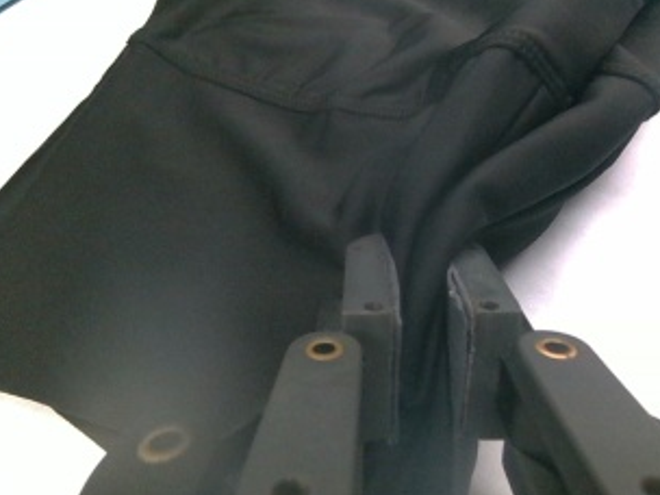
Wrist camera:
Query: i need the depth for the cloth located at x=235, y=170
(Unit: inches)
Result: Close to 6.9 in.
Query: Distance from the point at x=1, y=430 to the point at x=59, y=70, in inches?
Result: Approximately 6.8 in.
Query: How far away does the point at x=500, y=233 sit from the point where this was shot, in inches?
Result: I'd estimate 4.6 in.
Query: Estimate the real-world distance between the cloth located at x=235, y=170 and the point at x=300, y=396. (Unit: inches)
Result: I'd say 5.0 in.
